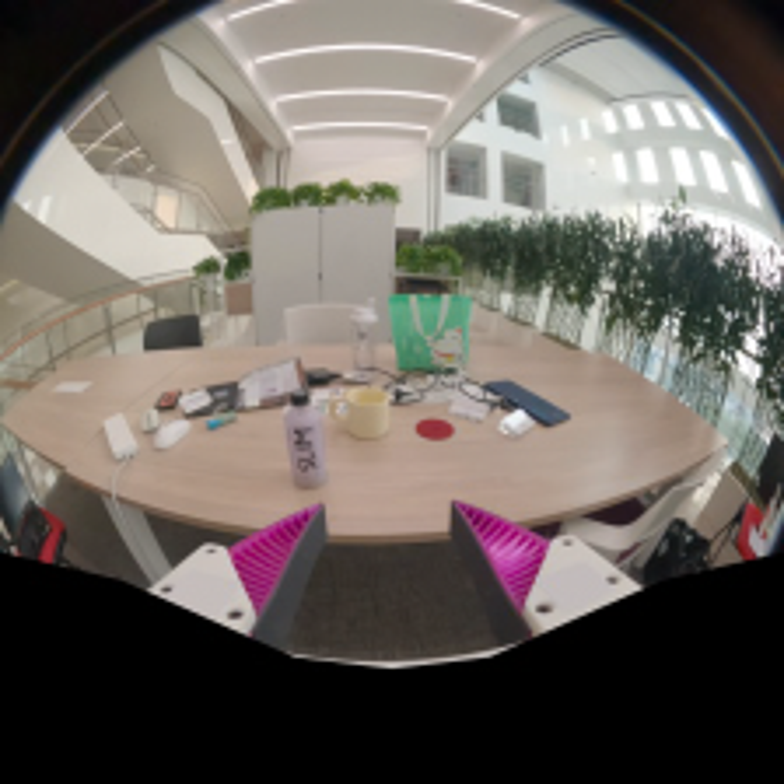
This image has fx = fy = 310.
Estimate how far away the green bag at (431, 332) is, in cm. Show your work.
Real size ≈ 24.5 cm
Endpoints: (393, 332), (467, 332)
Apparent size = 467 - 393 = 74 px
Depth = focal length * real size / apparent size = 310 * 24.5 / 74 = 102.6 cm
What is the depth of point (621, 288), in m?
2.155
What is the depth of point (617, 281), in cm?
216.8
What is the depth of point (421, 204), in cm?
666.1
